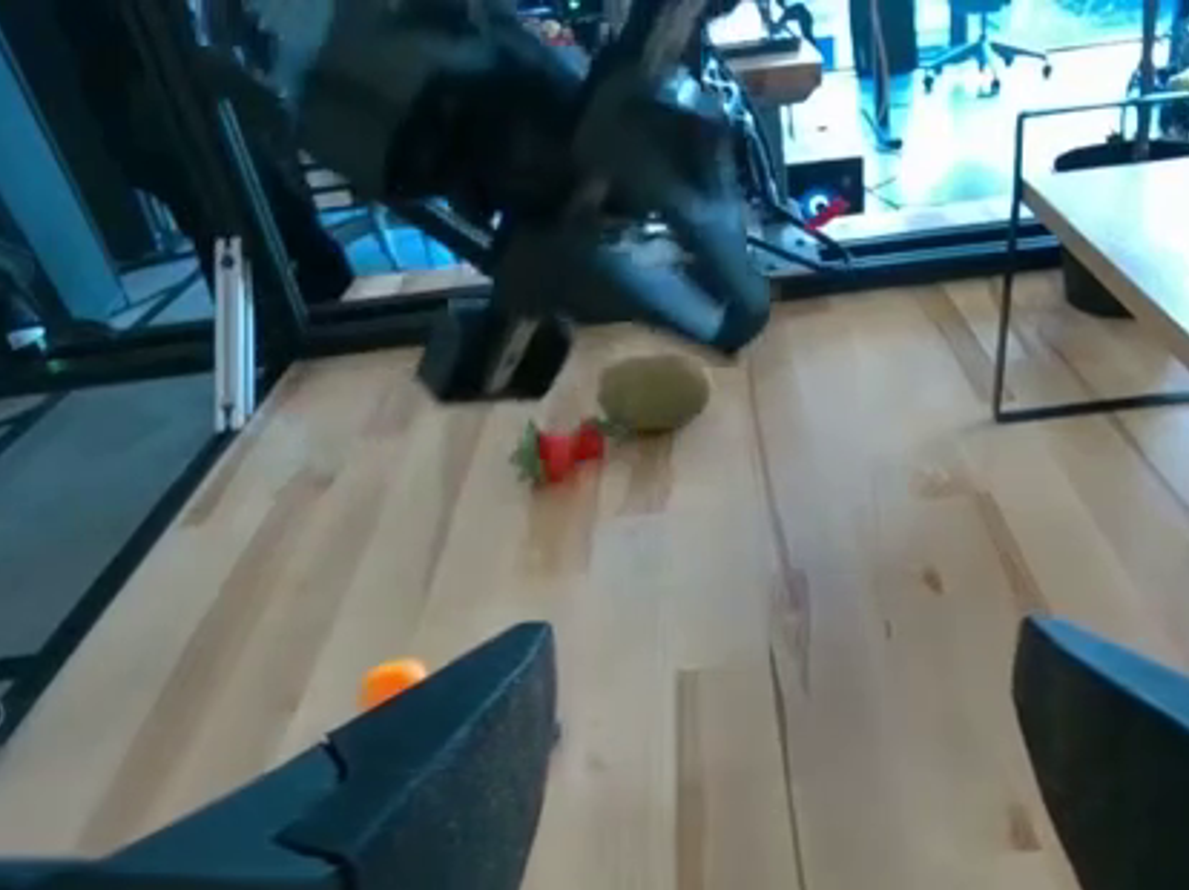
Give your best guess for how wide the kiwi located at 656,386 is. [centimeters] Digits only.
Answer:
4.8
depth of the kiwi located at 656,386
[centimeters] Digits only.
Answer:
59.9
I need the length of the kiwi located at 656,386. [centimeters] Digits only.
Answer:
7.0
